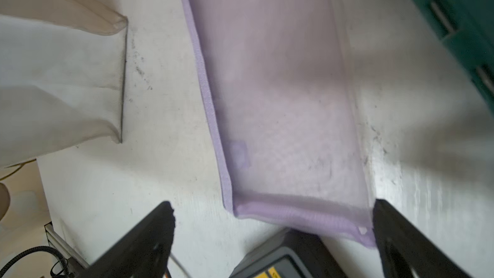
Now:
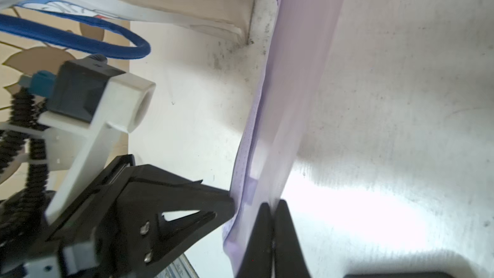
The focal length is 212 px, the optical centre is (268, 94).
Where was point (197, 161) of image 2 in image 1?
[111, 200]
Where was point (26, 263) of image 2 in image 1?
out of view
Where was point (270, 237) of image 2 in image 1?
on the gripper
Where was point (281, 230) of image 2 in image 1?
on the gripper
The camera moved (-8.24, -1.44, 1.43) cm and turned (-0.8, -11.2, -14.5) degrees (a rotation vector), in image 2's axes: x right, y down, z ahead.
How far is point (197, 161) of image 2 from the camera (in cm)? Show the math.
Match in image 1: (111, 200)
Lens distortion: small, but non-square pixels can throw off triangulation
Depth by eye ≈ 34.5 cm
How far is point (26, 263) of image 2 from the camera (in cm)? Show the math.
Match in image 1: out of view, so can't triangulate
Depth by eye ≈ 11.8 cm
